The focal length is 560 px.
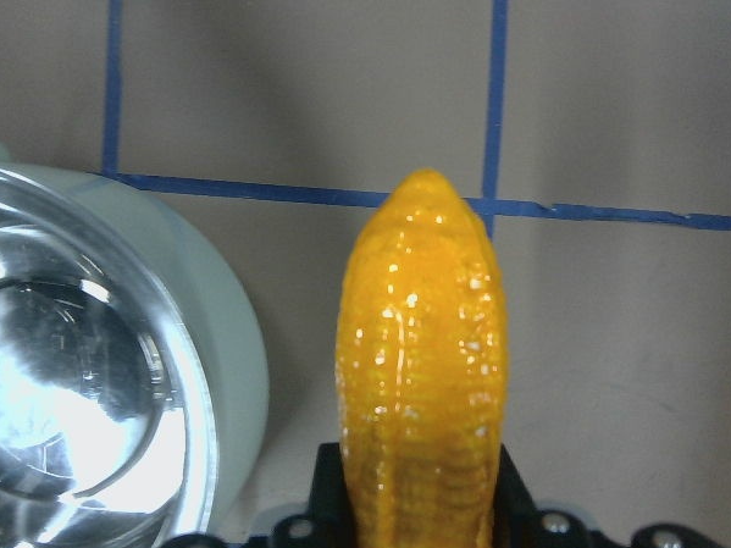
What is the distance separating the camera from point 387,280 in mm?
136

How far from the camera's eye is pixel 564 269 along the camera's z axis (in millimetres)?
364

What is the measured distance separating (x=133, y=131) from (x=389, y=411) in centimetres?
29.8

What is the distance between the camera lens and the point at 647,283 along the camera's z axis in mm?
365

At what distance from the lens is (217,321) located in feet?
0.873

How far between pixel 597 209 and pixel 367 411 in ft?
0.924

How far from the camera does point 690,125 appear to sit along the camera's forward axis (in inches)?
14.09

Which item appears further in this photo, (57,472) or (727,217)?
(727,217)

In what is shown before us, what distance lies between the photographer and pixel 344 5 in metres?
0.352

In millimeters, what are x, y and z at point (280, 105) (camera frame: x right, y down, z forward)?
(-54, -106, 356)

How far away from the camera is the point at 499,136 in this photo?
35.8 centimetres

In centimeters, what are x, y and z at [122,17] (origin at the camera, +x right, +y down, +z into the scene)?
(-15.2, -16.0, 35.2)

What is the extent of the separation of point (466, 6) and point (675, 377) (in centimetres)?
27.6

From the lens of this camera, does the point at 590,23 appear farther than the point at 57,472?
Yes

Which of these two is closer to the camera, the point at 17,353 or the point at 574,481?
the point at 17,353

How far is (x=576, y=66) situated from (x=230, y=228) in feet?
0.799

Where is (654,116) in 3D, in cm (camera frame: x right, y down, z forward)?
(18.5, -10.1, 35.7)

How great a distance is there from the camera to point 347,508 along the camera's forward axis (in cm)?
13.4

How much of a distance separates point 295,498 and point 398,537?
26.4 centimetres

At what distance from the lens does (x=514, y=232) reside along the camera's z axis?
36.2 cm

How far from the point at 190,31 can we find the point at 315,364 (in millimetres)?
225
